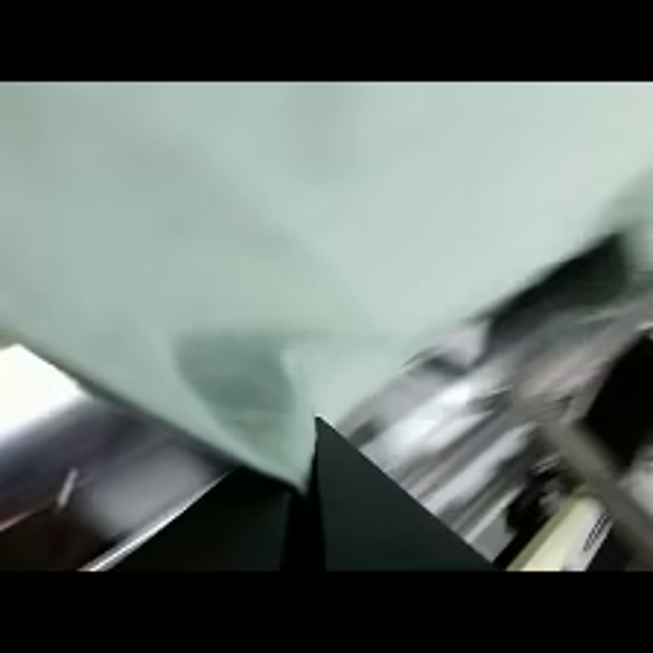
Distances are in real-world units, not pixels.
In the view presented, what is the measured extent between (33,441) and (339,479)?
5.24 inches

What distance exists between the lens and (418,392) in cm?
41.4

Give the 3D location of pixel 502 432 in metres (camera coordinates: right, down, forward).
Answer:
(0.166, 0.080, 0.588)

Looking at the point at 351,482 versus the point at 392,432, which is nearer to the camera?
the point at 351,482

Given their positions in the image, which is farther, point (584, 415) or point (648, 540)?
point (584, 415)

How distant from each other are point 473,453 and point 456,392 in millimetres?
116

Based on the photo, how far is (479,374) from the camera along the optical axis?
18.72 inches

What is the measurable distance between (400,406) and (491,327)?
86 mm

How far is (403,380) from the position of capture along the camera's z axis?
38.7 centimetres

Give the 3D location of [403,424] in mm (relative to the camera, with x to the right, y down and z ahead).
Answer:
(60, 52, 425)

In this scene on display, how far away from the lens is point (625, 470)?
0.704 metres

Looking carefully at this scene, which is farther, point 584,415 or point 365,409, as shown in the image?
point 584,415

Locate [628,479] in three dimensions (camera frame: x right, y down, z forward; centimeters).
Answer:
(33.0, 14.5, 71.3)

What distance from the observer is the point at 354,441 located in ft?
1.260

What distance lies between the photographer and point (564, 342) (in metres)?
0.580

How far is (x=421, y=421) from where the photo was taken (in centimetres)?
44.3

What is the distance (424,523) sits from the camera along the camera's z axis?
116 millimetres

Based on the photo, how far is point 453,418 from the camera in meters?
0.483

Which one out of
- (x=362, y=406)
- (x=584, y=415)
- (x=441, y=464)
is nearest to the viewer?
(x=362, y=406)

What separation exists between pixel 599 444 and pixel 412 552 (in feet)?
2.238

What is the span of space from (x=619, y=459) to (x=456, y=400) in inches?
12.96

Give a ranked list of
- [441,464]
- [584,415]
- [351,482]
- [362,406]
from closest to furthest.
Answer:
[351,482]
[362,406]
[441,464]
[584,415]

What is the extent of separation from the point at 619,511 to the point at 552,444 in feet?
0.240
